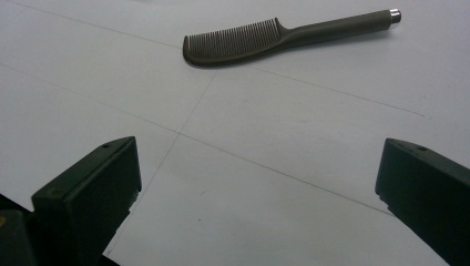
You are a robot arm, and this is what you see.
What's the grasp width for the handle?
0.018 m

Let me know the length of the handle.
0.114 m

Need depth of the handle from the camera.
0.233 m

